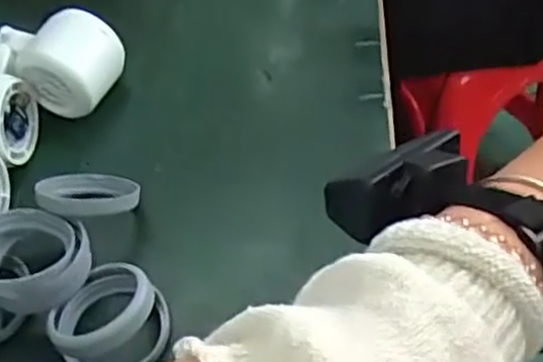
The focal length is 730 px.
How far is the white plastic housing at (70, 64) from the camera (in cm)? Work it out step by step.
Opposite edges: (106, 23), (37, 102)
True span ≈ 7.1 cm
Span in the image = √((106 − 37)² + (102 − 23)²) = 105 px
Distance from the camera = focal length × true span ÷ span in the image = 730 × 7.1 ÷ 105 = 49.4 cm
